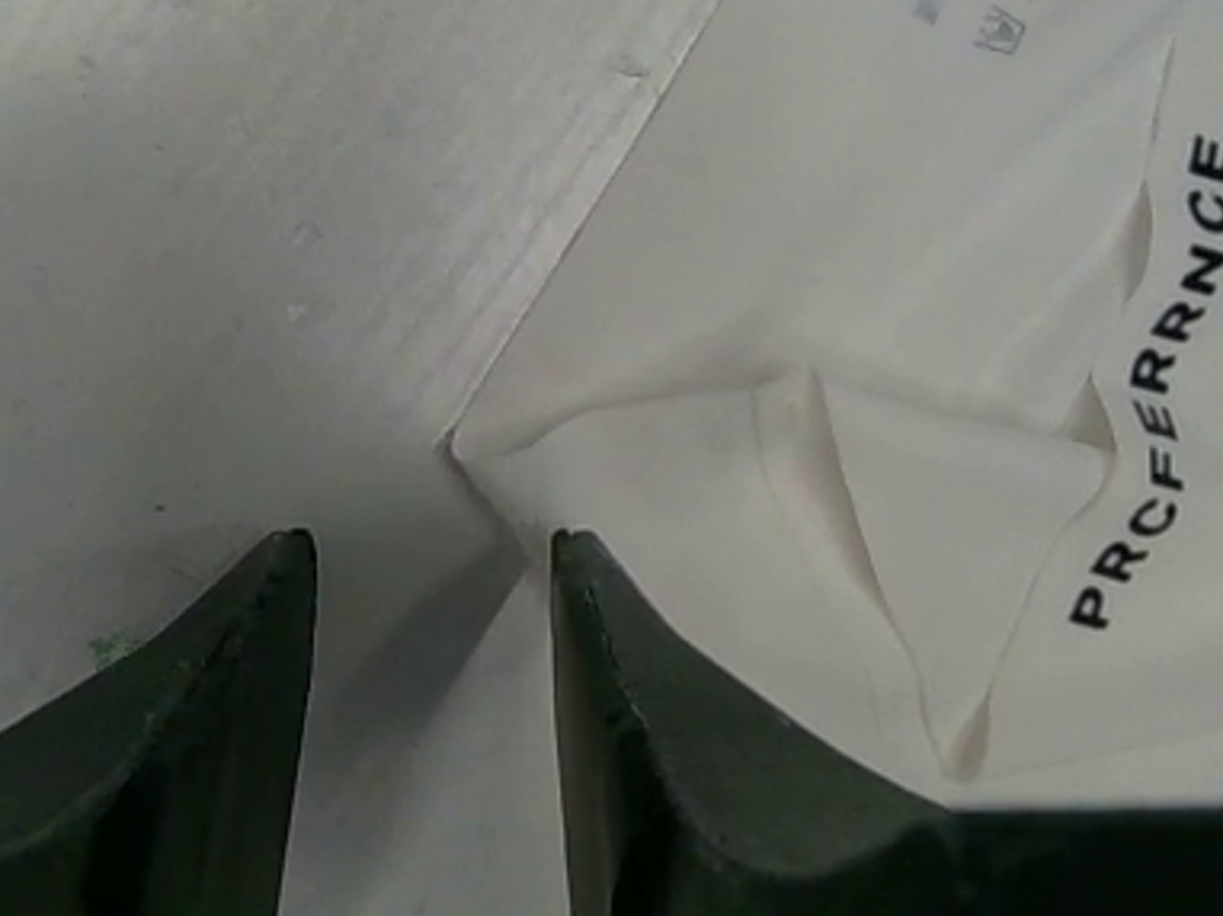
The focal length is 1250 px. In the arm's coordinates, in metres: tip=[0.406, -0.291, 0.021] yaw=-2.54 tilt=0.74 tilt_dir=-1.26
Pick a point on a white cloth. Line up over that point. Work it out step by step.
White cloth: at (1006, 357)
Going straight down, the gripper lands at: (422, 532)
Error right in the picture ≈ 0.084 m
Error up in the picture ≈ 0.020 m
Picture right, in the arm's axes = (cos(yaw), sin(yaw)) = (cos(-2.54), sin(-2.54)) = (-0.824, -0.566)
Picture up, in the arm's axes = (-sin(yaw), cos(yaw)) = (0.566, -0.824)
Move = error right × picture right + error up × picture up = 0.084 × (-0.824, -0.566) + 0.020 × (0.566, -0.824) = (-0.058, -0.064) m
Target = tip + move = (0.406, -0.291) + (-0.058, -0.064) = (0.348, -0.355) m
Distance to move = √((-0.058)² + (-0.064)²) = 0.086 m
Lined up already (within 0.02 m)? 0.086 ≥ 0.02, so no
